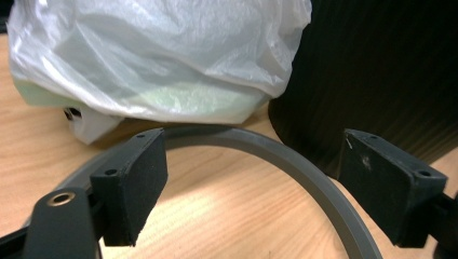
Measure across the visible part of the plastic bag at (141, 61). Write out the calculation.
Actual span ~ 20.7 cm
Edge pixels: (10, 61), (291, 61)
Span in the image = 291 - 10 = 281 px
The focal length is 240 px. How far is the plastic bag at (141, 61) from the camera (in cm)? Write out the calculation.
Depth = focal length * actual span / span in the image = 240 * 20.7 / 281 = 17.7 cm
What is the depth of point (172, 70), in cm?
17.0
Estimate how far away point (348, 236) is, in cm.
19.6
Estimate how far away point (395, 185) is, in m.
0.069
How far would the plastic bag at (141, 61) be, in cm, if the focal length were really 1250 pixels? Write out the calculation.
Depth = focal length * actual span / span in the image = 1250 * 20.7 / 281 = 92.1 cm
